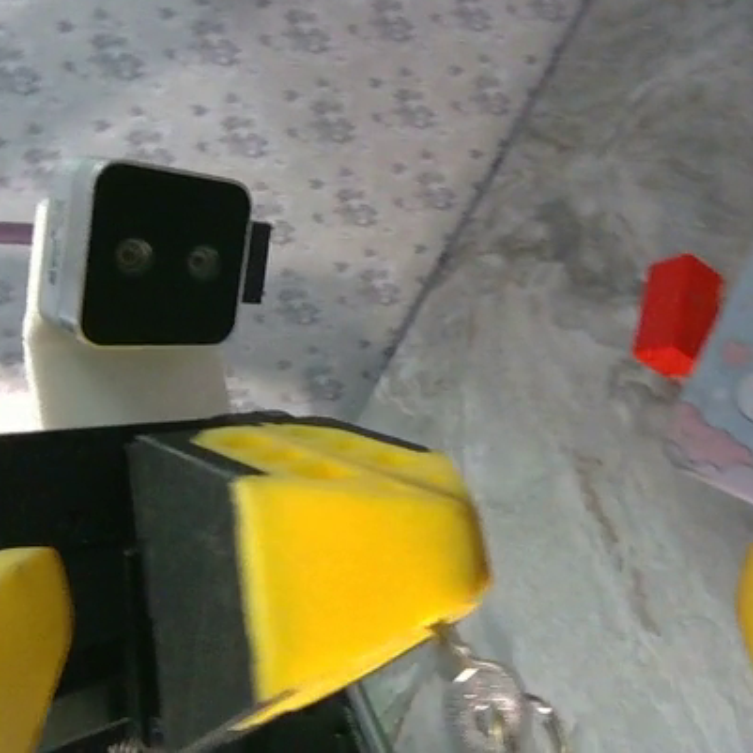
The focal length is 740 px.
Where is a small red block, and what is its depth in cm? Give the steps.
Pixel: (682, 293)
Opposite edges: (666, 376), (690, 256)
Apparent size = √((690 − 666)² + (376 − 256)²) = 122 px
Physical size ≈ 6.6 cm
Distance = focal length × physical size ÷ apparent size = 740 × 6.6 ÷ 122 = 40.0 cm
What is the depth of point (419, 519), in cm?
11.1
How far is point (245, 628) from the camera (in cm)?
10.6
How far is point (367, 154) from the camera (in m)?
0.716
